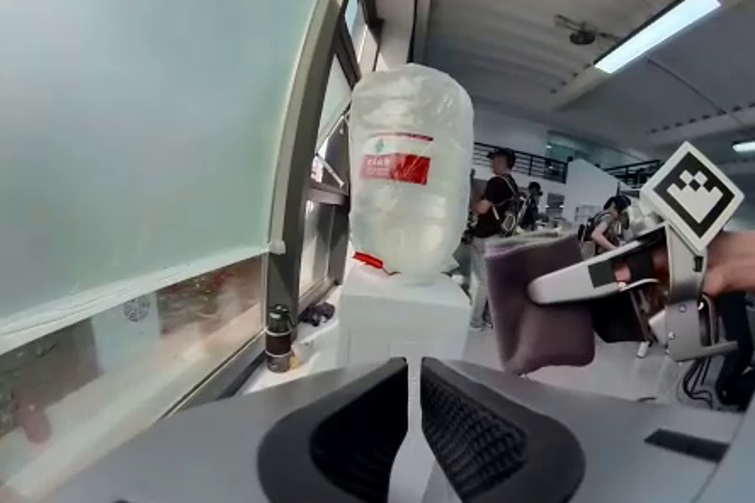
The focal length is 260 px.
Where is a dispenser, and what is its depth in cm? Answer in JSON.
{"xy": [398, 320], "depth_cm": 50.2}
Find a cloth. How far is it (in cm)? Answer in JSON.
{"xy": [533, 311], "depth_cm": 20.3}
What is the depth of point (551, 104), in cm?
298.4
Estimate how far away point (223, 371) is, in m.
0.66
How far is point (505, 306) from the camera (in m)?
0.21
